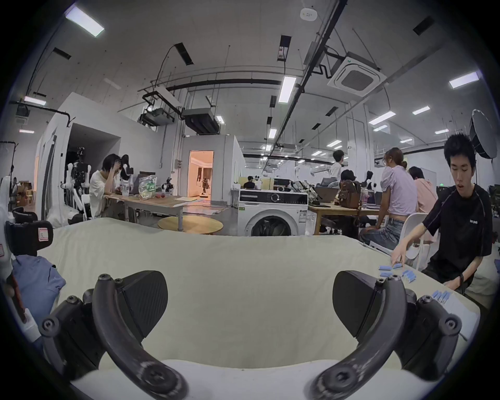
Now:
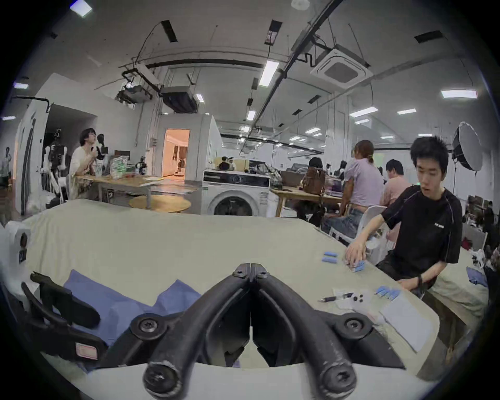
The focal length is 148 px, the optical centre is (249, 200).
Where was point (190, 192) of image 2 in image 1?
[217, 212]
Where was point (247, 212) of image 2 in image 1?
[284, 231]
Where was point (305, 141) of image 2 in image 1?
[326, 154]
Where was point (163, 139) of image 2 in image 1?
[188, 161]
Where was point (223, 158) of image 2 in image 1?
[249, 177]
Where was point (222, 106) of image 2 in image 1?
[242, 126]
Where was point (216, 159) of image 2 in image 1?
[240, 179]
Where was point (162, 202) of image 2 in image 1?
[191, 223]
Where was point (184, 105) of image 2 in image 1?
[206, 126]
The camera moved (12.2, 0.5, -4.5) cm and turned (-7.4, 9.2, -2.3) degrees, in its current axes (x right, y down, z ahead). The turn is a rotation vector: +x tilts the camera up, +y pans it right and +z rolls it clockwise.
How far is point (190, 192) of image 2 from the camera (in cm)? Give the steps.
Match in image 1: (217, 212)
Lens distortion: small
With the camera's turn undone = (217, 212) rotated by (7.4, -9.2, 2.3) degrees = (191, 191)
Parallax in x = 191 - 190 = 1 px, too small to triangulate
Depth by eye ~ 439.5 cm
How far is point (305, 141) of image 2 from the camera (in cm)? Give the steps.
Match in image 1: (326, 154)
Lens distortion: too large to triangulate
Depth by eye ~ 787.2 cm
